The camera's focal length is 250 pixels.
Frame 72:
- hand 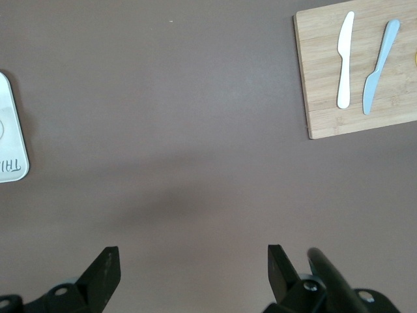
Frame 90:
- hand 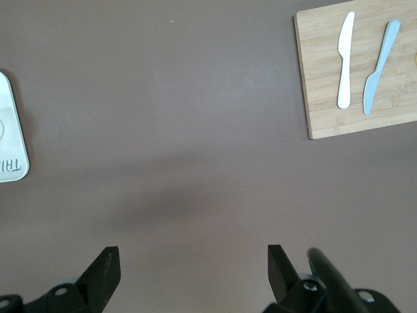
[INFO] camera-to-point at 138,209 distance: 52.5 cm
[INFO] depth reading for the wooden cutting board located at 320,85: 47.8 cm
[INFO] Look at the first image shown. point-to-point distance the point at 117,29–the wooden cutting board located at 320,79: 39.6 cm
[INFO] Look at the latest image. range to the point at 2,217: 52.6 cm
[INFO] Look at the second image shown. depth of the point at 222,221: 52.9 cm
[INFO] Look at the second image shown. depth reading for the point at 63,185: 51.7 cm
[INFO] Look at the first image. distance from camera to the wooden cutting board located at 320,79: 47.6 cm
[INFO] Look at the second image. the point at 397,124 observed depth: 50.2 cm
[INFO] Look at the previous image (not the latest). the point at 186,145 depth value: 50.6 cm
